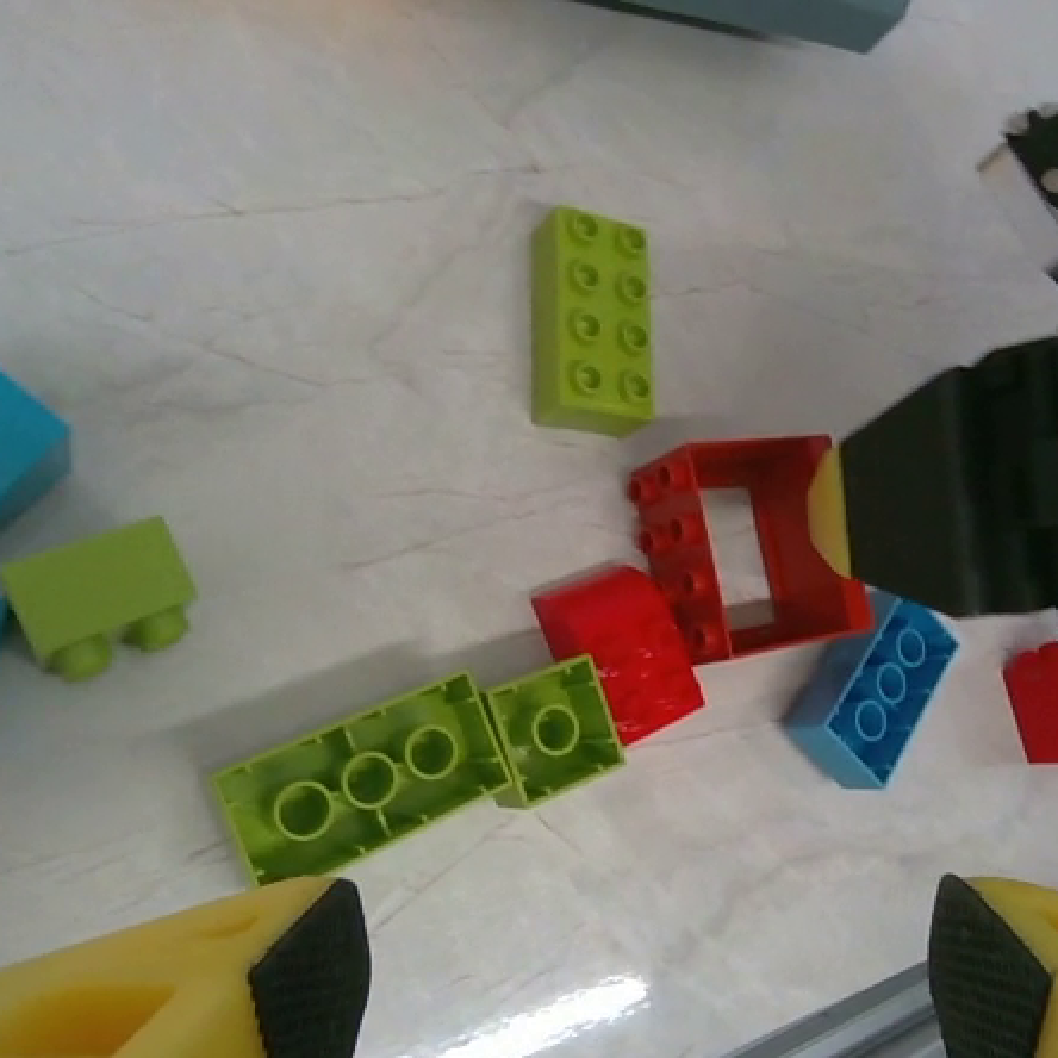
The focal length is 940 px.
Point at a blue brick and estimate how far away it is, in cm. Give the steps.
Position in the image: (854, 720)
Edges: (823, 660), (918, 718)
Size in the image = √((918 - 823)² + (718 - 660)²) = 111 px
Real size ≈ 3.7 cm
Distance from the camera = focal length × real size / size in the image = 940 × 3.7 / 111 = 31.3 cm
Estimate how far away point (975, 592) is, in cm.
22.0
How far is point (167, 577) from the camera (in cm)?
19.4
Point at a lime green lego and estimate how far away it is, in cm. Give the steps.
Position in the image: (594, 387)
Edges: (593, 215), (593, 430)
Size in the image = 430 - 215 = 215 px
Real size ≈ 6.5 cm
Distance from the camera = focal length × real size / size in the image = 940 × 6.5 / 215 = 28.4 cm
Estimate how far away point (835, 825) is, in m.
0.313
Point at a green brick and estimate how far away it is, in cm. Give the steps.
Position in the image: (377, 775)
Edges: (237, 837), (492, 731)
Size in the image = √((492 - 237)² + (837 - 731)²) = 276 px
Real size ≈ 6.2 cm
Distance from the camera = focal length × real size / size in the image = 940 × 6.2 / 276 = 21.1 cm
